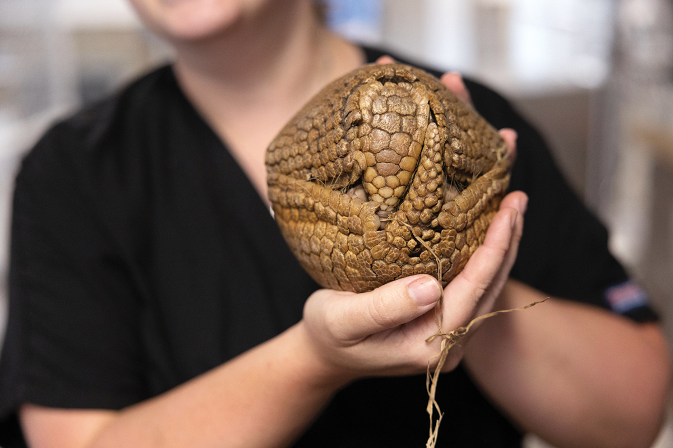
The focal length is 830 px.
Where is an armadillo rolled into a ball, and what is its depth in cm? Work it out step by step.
Position in the image: (385, 179)
Edge pixels: (273, 211), (504, 145)
Size in pixels = sqrt((504 - 273)^2 + (211 - 145)^2) = 240 px
Real size ≈ 12.8 cm
Depth = focal length * real size / size in pixels = 830 * 12.8 / 240 = 44.3 cm
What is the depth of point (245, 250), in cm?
62.1
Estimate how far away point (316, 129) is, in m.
0.46
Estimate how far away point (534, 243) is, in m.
0.63
